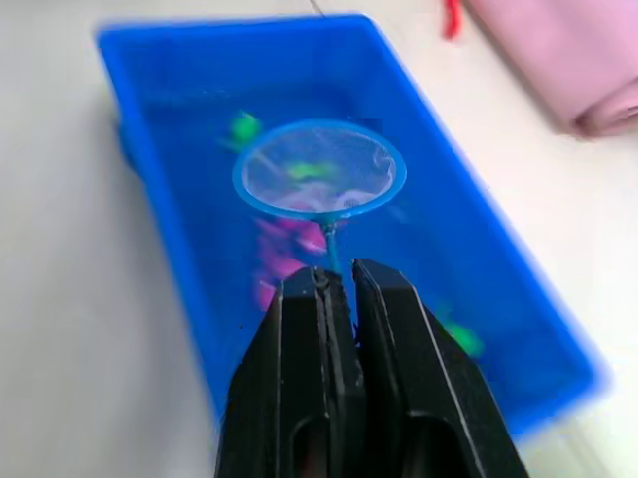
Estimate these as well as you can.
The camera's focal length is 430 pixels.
the spot at pixel (422,121) vs the spot at pixel (329,198) nearer: The spot at pixel (329,198).
closer one (the spot at pixel (530,293), the spot at pixel (540,421)): The spot at pixel (540,421).
the spot at pixel (425,318) camera range: 0.069 metres.
the spot at pixel (579,127) observed depth: 0.473 metres.
the spot at pixel (329,198) distance from the spot at pixel (422,121): 0.131 metres.
distance from camera to the spot at pixel (593,475): 0.287 metres.
measured distance the spot at pixel (425,318) to the spot at pixel (540,421): 0.187 metres.
